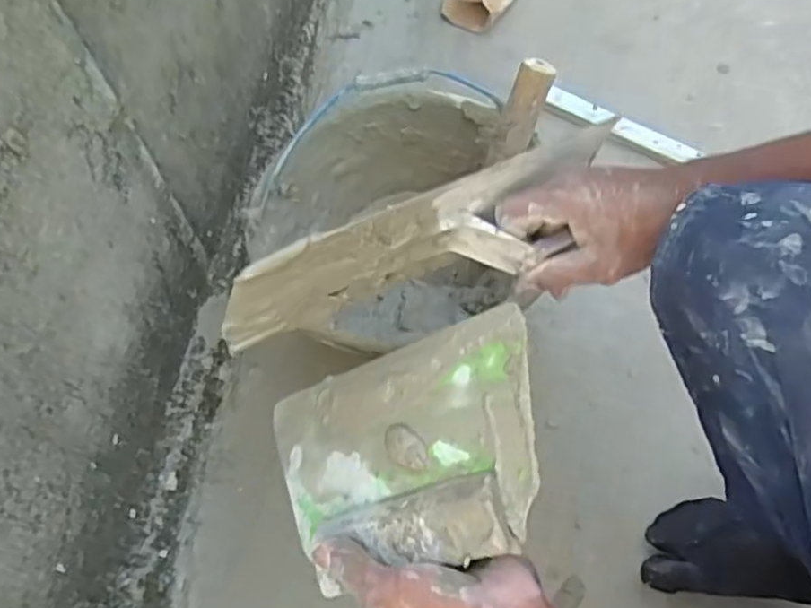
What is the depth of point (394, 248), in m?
0.397
